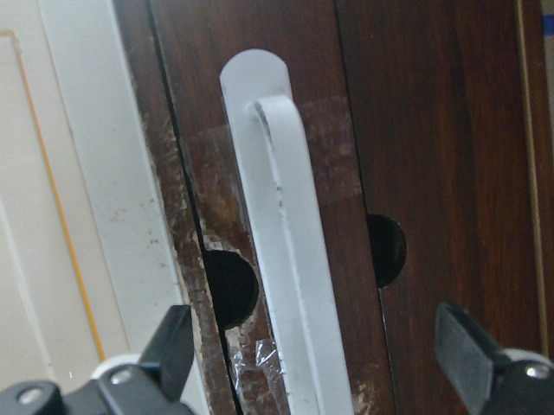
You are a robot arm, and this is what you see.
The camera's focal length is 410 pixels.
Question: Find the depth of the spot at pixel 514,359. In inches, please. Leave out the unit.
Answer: 4.1

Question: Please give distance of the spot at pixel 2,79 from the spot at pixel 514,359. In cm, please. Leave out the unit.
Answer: 20.0

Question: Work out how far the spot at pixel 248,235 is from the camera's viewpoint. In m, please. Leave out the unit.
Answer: 0.183

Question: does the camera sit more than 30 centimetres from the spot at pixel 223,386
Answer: no

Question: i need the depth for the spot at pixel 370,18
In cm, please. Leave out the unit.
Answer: 18.8

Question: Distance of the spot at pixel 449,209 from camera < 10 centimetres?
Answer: no

